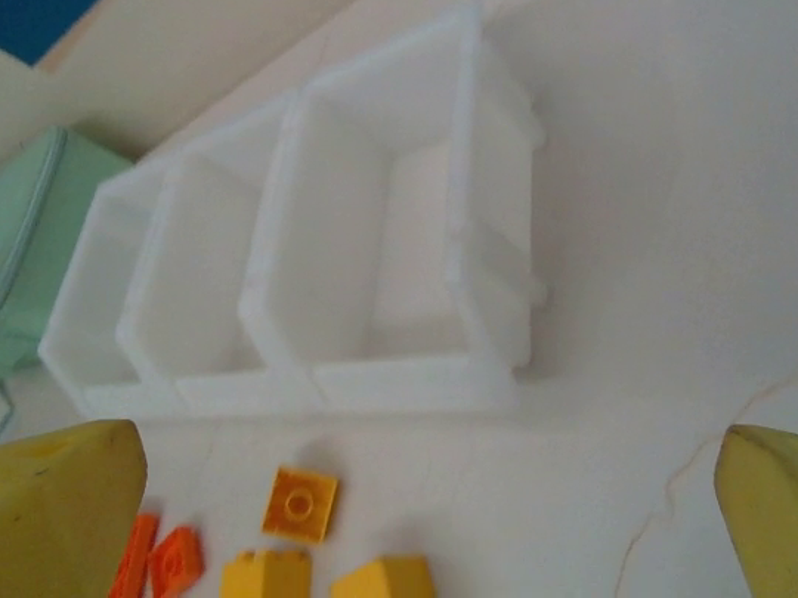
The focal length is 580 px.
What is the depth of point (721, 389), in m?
0.216
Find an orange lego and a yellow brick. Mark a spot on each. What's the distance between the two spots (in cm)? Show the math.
Orange lego: pixel (299, 510), depth ≈ 29.4 cm
Yellow brick: pixel (266, 575), depth ≈ 27.2 cm
Gap in the image plane ≈ 2.4 cm
Depth gap = 29.4 − 27.2 = 2.2 cm
Total distance = √(gap in the image plane² + depth gap²) = √(2.4² + 2.2²) = 3.3 cm
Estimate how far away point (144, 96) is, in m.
0.613
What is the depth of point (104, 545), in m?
0.085
